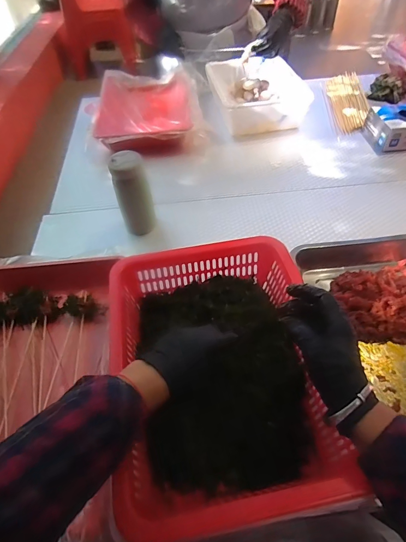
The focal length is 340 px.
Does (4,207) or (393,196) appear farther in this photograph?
(4,207)

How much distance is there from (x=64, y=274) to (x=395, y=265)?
58.5 cm

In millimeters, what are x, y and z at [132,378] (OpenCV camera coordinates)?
(-67, 102, 321)

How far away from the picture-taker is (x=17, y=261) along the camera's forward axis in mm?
593

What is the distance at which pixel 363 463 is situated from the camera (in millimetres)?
311

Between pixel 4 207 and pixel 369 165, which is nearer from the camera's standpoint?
pixel 369 165

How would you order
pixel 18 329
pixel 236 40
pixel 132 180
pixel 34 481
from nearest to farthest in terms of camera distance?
pixel 34 481 → pixel 18 329 → pixel 132 180 → pixel 236 40

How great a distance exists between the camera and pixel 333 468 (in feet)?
1.375

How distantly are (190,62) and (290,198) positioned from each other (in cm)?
71.2

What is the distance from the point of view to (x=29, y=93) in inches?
77.94

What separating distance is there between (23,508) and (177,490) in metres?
0.224

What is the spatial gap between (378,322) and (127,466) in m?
0.409

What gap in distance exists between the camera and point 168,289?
556mm

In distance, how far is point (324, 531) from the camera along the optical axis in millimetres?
404

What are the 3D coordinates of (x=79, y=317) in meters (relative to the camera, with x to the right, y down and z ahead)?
(-0.201, 0.076, 0.553)

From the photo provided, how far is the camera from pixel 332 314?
35.7 centimetres

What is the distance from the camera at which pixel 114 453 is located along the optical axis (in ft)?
0.936

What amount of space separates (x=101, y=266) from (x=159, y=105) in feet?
2.126

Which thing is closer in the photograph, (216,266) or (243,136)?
(216,266)

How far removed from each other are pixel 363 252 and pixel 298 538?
483 mm

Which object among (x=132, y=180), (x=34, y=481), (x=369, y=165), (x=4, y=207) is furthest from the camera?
(x=4, y=207)

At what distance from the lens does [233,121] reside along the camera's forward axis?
897mm

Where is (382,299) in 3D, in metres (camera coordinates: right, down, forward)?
(0.285, 0.045, 0.539)
